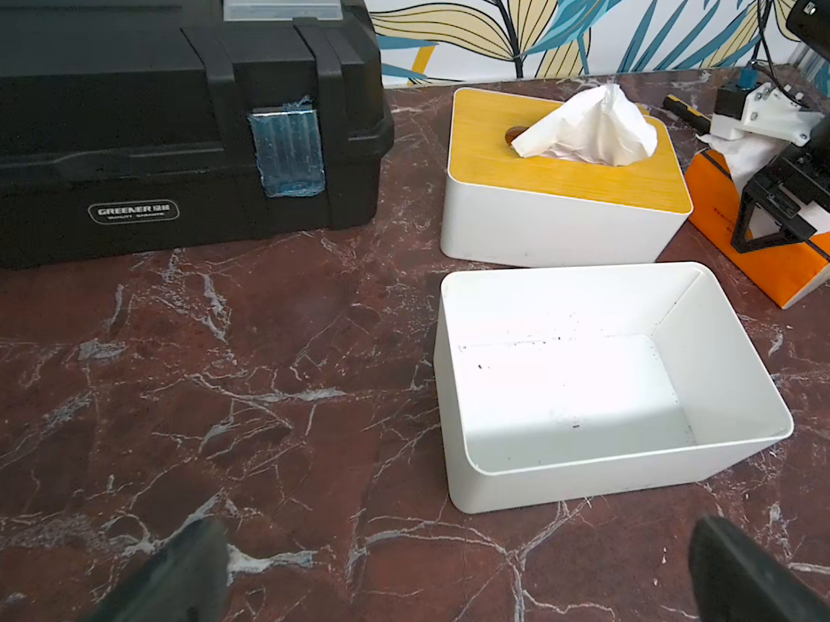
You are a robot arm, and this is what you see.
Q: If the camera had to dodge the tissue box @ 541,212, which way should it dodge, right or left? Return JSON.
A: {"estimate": "left"}
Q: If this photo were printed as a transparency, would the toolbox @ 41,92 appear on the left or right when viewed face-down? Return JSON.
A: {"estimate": "right"}
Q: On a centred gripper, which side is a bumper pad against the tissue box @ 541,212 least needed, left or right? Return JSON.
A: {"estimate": "left"}
